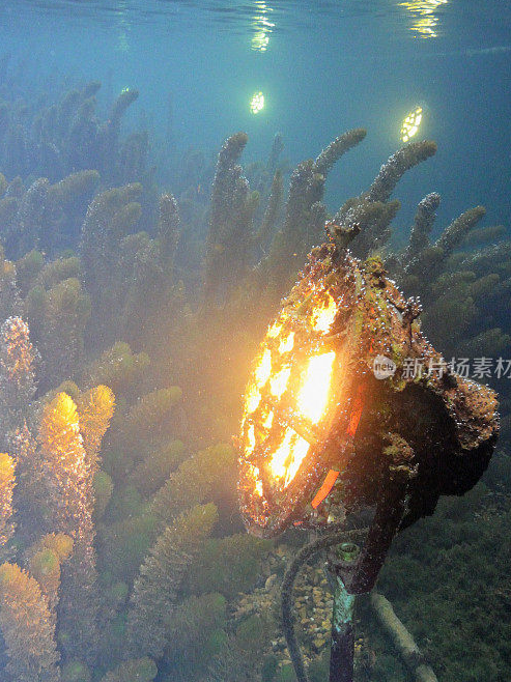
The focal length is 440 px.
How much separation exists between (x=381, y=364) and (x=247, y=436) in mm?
485

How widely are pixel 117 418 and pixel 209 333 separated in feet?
4.57

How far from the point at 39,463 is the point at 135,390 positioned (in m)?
1.33

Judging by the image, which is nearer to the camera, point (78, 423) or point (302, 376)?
point (302, 376)

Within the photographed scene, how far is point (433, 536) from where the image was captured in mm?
3149

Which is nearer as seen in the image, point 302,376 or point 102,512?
point 302,376

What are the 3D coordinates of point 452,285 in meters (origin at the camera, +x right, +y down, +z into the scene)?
(2.21, -0.61, 5.07)

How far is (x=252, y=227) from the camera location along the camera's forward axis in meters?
5.34

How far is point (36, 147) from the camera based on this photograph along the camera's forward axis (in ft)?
33.0

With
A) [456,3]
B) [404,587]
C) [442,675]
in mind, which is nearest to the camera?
[442,675]

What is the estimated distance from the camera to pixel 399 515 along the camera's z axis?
1073 millimetres

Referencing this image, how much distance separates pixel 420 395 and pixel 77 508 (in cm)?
242

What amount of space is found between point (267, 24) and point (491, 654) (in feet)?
89.8

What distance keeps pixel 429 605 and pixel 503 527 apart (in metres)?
0.95

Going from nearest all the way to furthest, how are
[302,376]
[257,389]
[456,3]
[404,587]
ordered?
[302,376] → [257,389] → [404,587] → [456,3]

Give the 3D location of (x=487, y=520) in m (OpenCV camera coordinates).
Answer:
(1.74, 1.35, 3.30)

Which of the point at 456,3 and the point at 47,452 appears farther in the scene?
the point at 456,3

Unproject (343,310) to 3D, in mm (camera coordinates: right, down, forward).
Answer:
(185, -63, 941)

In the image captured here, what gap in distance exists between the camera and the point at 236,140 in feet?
18.8

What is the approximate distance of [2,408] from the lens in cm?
328

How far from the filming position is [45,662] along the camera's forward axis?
2306mm

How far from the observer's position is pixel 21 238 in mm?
6348

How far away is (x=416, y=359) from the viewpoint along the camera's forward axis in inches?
37.8
